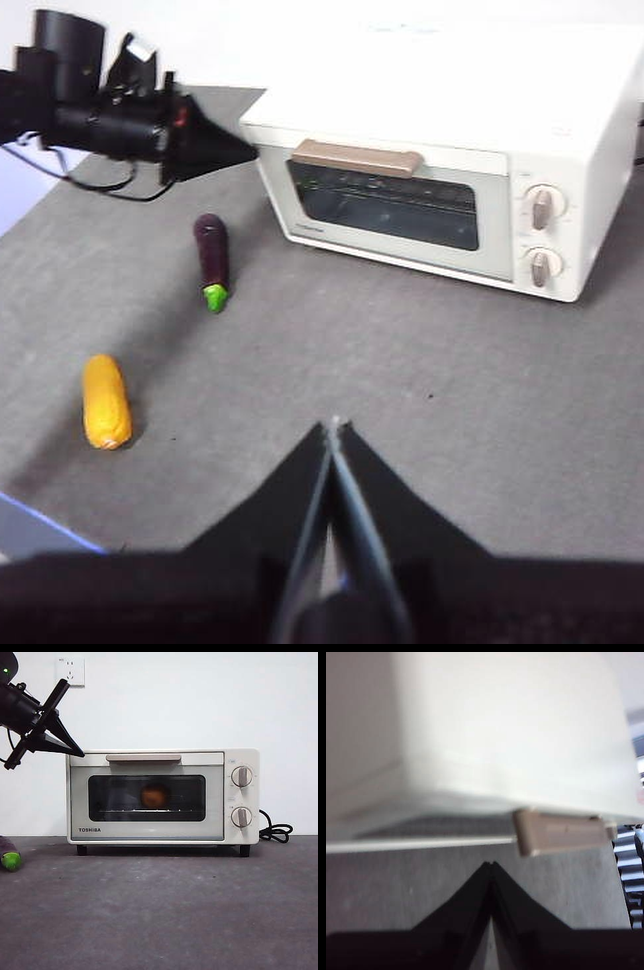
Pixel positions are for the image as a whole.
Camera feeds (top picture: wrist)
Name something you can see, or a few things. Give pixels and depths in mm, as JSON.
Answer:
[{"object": "yellow corn cob", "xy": [104, 400], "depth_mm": 666}, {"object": "oven", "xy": [568, 123], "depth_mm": 505}]

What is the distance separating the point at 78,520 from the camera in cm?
61.7

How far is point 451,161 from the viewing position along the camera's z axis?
0.546 m

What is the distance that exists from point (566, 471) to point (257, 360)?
13.60 inches

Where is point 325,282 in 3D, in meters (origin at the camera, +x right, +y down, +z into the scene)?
(0.004, -0.049, 0.751)

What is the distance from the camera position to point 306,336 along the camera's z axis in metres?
0.702

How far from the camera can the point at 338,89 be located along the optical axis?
0.634 metres

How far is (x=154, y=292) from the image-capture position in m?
0.817

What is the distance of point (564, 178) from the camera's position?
0.499 meters

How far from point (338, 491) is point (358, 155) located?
0.509m

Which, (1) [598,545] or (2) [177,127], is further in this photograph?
(2) [177,127]

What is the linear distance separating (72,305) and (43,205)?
0.279m

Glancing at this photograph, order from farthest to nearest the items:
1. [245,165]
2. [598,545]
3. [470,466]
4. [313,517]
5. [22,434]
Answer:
1. [245,165]
2. [22,434]
3. [470,466]
4. [598,545]
5. [313,517]

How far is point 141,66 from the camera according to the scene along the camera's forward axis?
55.7 centimetres

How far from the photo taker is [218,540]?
82 mm

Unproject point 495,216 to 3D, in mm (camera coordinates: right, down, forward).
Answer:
(165, -100, 569)

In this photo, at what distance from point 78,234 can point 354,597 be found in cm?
95.9

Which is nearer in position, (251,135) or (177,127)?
(177,127)
